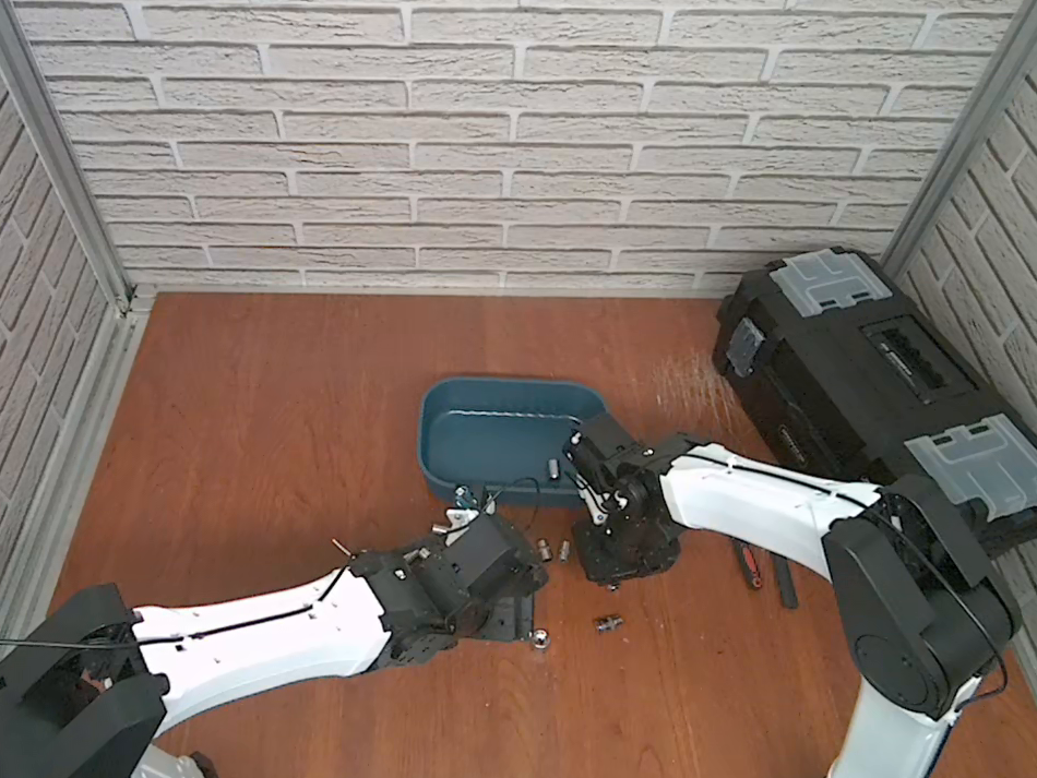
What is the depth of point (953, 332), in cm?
107.9
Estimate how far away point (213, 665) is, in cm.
47.4
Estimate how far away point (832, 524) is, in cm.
53.1
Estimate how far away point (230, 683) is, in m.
0.486
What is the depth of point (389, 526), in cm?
97.7
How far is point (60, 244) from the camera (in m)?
1.096
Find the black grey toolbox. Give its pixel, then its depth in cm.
(819, 347), 95.4 cm
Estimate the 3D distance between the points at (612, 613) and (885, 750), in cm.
35.6
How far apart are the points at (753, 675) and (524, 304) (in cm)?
61.0
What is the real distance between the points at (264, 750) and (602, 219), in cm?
82.1
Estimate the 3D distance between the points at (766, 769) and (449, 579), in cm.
43.7
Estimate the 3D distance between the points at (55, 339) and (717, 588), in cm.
92.3
